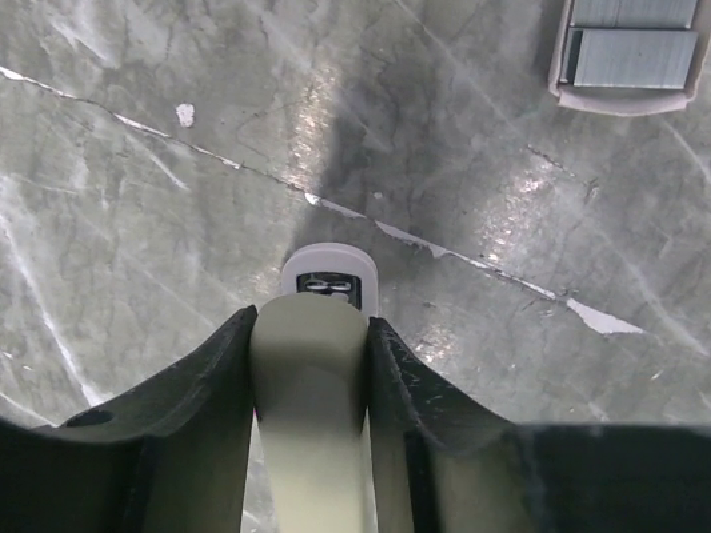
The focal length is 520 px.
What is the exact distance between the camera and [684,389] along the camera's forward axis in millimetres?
167

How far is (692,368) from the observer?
0.164m

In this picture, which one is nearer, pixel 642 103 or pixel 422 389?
pixel 422 389

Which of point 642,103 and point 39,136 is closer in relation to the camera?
point 642,103

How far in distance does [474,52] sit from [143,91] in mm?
94

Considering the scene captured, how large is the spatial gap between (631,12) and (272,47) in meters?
0.088

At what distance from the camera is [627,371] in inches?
6.58

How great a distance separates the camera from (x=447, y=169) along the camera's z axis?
0.488 feet

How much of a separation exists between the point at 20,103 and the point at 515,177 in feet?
0.495

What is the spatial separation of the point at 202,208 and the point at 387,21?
78 mm

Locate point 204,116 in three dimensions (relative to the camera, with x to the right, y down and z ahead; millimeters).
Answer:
(-44, -44, 151)

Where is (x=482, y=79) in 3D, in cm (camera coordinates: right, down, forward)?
(3.3, -4.9, 13.8)

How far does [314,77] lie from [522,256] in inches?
3.12

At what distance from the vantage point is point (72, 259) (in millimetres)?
177

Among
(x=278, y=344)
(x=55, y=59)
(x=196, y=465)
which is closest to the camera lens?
(x=196, y=465)

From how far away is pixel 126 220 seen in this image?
0.168m

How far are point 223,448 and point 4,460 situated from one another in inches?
2.89

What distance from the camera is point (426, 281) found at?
0.164 meters

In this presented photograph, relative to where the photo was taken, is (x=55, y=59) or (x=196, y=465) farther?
(x=55, y=59)

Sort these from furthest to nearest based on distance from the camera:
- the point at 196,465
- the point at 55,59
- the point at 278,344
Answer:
1. the point at 55,59
2. the point at 278,344
3. the point at 196,465

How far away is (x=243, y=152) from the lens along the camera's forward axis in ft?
0.505

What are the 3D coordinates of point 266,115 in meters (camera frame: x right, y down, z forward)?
(-0.026, -0.043, 0.149)

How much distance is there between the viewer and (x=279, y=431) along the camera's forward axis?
0.420 feet
